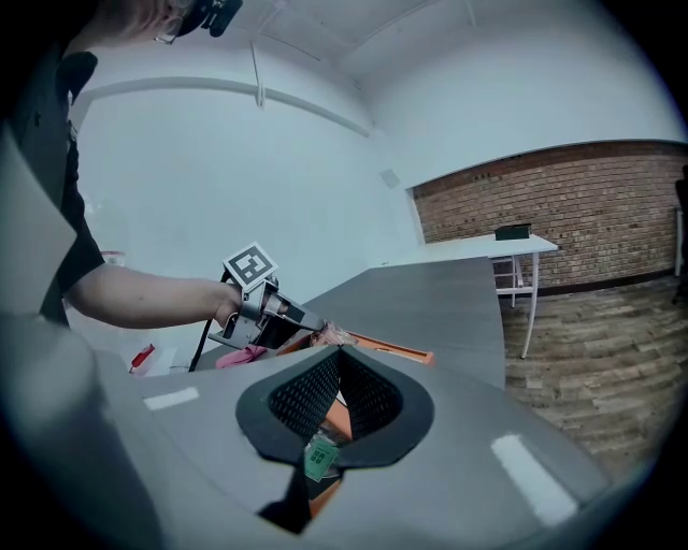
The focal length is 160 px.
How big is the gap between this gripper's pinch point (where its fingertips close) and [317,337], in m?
0.17

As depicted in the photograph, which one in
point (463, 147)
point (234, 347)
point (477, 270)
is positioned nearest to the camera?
point (234, 347)

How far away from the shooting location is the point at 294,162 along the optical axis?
0.83m

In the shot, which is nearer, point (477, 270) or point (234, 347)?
point (234, 347)

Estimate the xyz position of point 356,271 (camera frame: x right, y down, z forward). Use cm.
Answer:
(9.7, 0.6, 111.6)

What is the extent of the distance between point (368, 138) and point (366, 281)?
5.338 ft

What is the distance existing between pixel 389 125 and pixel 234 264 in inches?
82.45

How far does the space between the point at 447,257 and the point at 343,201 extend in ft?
2.57

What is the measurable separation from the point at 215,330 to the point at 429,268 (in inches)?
40.56

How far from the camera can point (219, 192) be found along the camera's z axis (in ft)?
1.84

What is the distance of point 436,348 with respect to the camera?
28.3 centimetres

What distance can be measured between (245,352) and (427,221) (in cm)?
192.7

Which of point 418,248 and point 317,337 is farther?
point 418,248

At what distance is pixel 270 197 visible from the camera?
728 millimetres

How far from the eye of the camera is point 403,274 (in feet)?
2.72

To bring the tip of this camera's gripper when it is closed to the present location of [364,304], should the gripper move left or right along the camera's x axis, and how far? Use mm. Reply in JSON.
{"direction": "right", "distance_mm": 93}

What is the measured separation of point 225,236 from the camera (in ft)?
1.90

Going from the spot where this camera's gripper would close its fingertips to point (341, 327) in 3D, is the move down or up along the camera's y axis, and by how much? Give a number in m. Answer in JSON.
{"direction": "down", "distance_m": 0.124}

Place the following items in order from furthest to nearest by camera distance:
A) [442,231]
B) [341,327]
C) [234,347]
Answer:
[442,231], [341,327], [234,347]

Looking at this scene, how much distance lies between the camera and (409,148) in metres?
1.38

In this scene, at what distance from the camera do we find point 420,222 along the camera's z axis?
1710 millimetres

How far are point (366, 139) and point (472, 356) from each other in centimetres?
198.1

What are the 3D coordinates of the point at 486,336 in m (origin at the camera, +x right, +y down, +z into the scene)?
(0.290, 0.134, 0.250)

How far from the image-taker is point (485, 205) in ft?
3.94

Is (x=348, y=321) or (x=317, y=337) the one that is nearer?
(x=317, y=337)

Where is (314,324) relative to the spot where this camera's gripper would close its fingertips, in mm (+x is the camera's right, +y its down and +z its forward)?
(-39, 36, 149)

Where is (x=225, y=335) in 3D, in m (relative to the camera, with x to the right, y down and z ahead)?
(-0.174, 0.097, 0.201)
